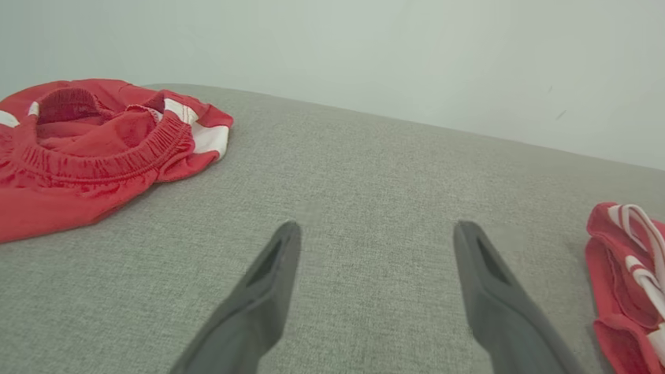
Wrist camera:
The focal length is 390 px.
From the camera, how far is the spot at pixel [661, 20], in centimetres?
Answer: Roughly 49 centimetres.
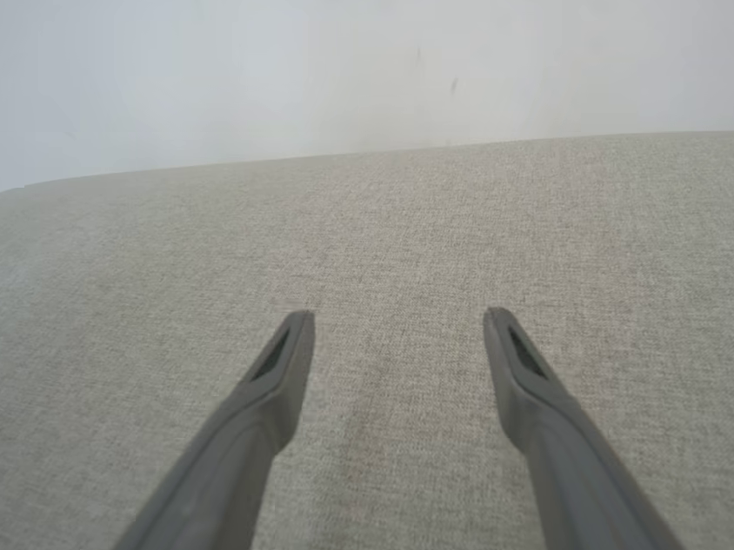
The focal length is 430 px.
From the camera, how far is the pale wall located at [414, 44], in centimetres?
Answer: Roughly 44 centimetres.
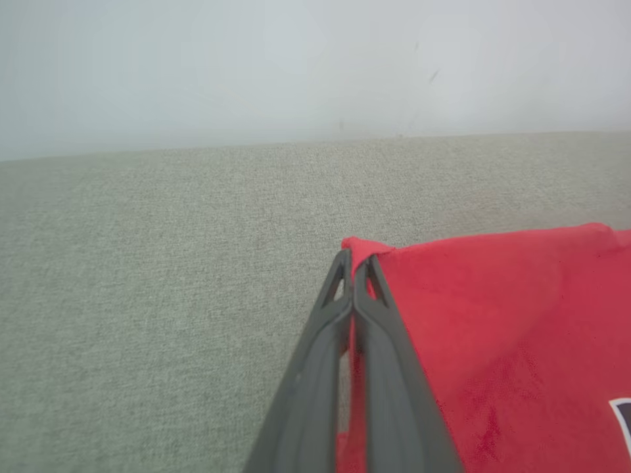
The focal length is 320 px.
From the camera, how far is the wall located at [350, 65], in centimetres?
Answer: Roughly 38 centimetres.
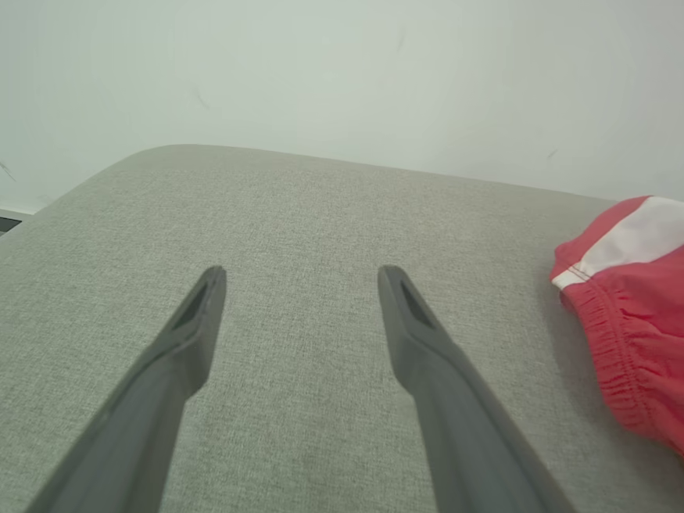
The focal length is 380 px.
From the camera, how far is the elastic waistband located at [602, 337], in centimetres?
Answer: Roughly 21 centimetres.
